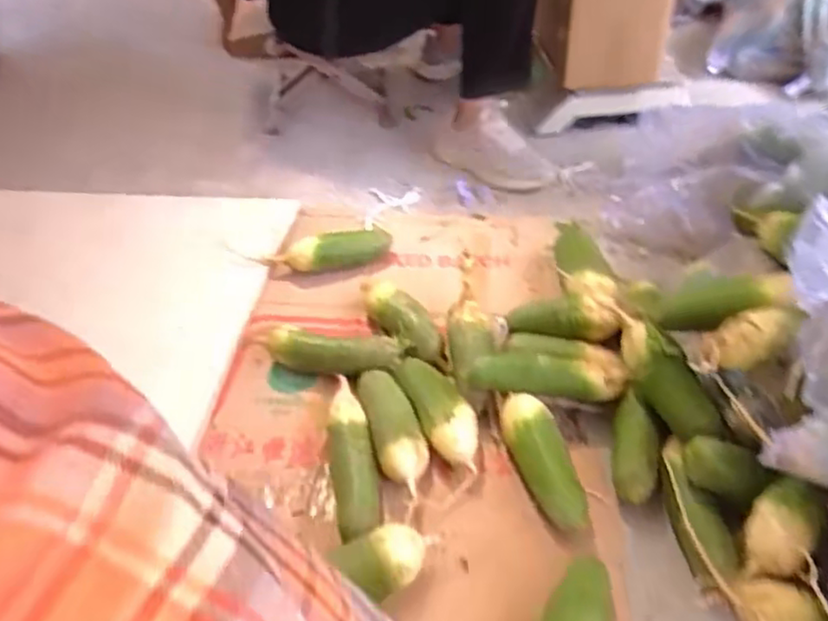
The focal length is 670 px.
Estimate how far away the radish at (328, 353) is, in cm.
87.0
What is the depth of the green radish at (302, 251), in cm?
102.9
